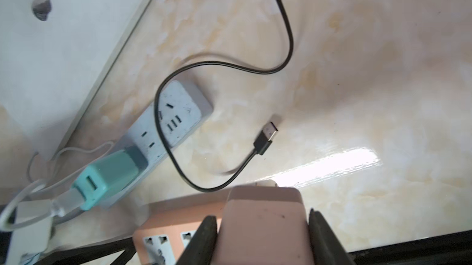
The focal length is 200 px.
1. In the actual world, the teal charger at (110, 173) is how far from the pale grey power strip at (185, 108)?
Approximately 0.081 m.
